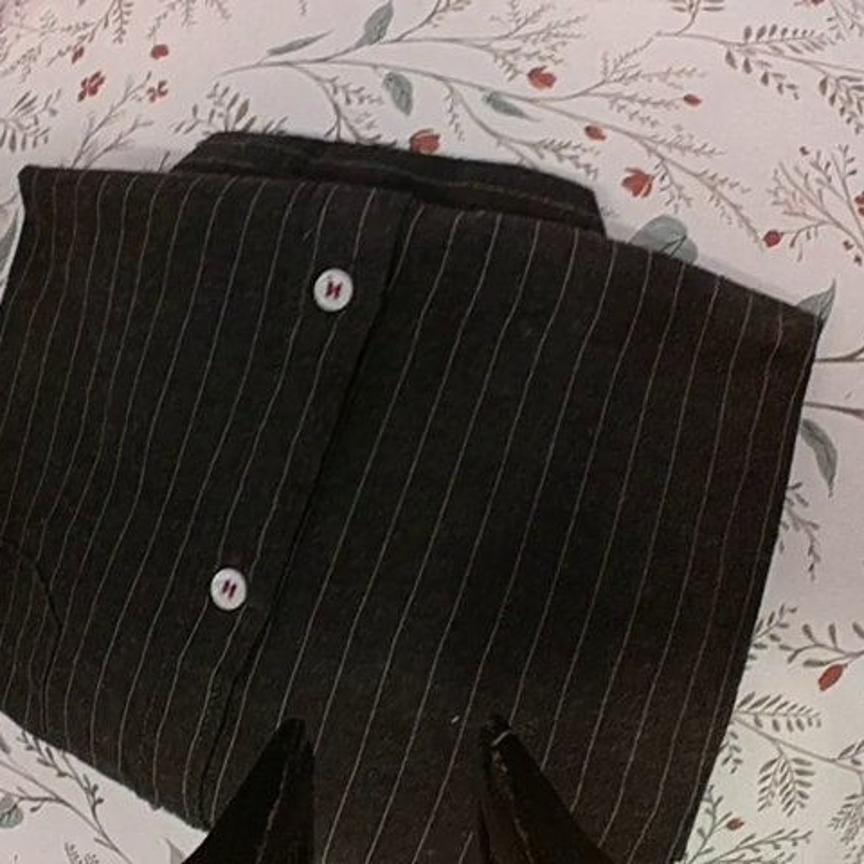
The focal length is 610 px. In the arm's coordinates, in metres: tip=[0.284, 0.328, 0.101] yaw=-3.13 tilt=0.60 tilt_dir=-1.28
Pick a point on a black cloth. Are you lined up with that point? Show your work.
Black cloth: at (486, 485)
Going straight down, the gripper lands at: (438, 651)
Error right in the image ≈ 0.015 m
Error up in the image ≈ 0.046 m
Image right, in the arm's axes = (cos(yaw), sin(yaw)) = (cos(-3.13), sin(-3.13)) = (-1.000, -0.012)
Image up, in the arm's axes = (-sin(yaw), cos(yaw)) = (0.012, -1.000)
Move = error right × image right + error up × image up = 0.015 × (-1.000, -0.012) + 0.046 × (0.012, -1.000) = (-0.014, -0.046) m
New position = tip + move = (0.284, 0.328) + (-0.014, -0.046) = (0.270, 0.282) m
Length of the move = √((-0.014)² + (-0.046)²) = 0.048 m
Lined up (within 0.02 m)? 0.048 ≥ 0.02, so no
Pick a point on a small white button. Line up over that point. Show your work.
Small white button: at (227, 589)
Going straight down, the gripper lands at: (438, 651)
Error right in the image ≈ -0.061 m
Error up in the image ≈ 0.017 m
Image right, in the arm's axes = (cos(yaw), sin(yaw)) = (cos(-3.13), sin(-3.13)) = (-1.000, -0.012)
Image up, in the arm's axes = (-sin(yaw), cos(yaw)) = (0.012, -1.000)
Move = error right × image right + error up × image up = -0.061 × (-1.000, -0.012) + 0.017 × (0.012, -1.000) = (0.061, -0.016) m
New position = tip + move = (0.284, 0.328) + (0.061, -0.016) = (0.345, 0.312) m
Length of the move = √(0.061² + (-0.016)²) = 0.063 m
Lined up before moving (within 0.02 m)? 0.063 ≥ 0.02, so no
